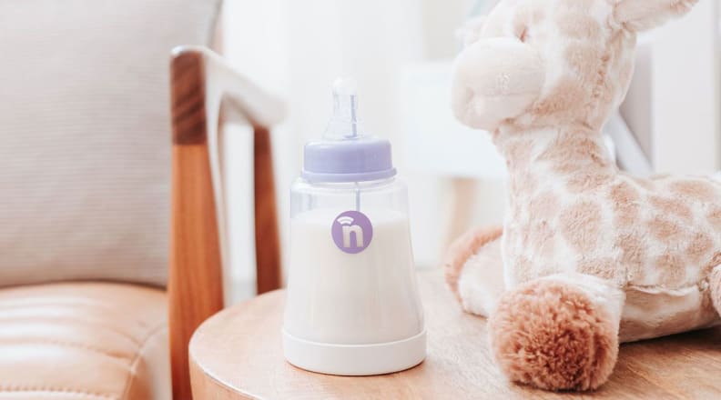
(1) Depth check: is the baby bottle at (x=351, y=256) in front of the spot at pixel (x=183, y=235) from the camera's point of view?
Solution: yes
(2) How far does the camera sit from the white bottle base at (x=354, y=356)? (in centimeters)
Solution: 62.7
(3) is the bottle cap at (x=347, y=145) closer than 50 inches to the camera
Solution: yes
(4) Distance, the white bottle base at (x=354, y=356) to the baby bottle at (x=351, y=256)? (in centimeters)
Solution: 5.4
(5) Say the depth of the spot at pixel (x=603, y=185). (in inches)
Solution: 25.3
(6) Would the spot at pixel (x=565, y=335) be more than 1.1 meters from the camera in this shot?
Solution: no
